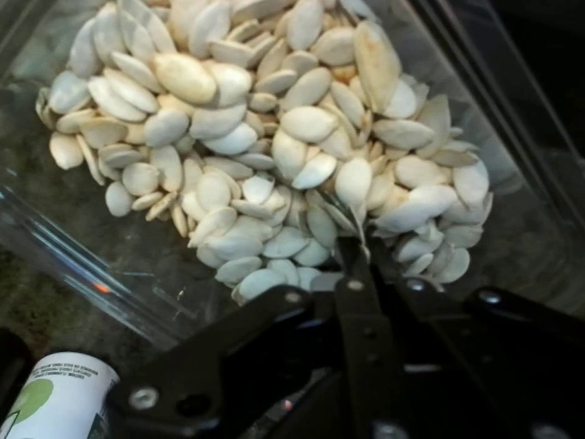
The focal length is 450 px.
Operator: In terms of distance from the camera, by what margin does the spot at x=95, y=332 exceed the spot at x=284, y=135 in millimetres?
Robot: 90 mm
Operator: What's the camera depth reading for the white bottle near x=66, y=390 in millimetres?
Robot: 228 mm
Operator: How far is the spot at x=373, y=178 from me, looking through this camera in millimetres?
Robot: 163 mm
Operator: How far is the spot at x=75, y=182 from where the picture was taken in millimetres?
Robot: 157 mm
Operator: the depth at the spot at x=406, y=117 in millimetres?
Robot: 150 mm
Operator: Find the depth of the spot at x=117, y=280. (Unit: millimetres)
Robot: 165 mm
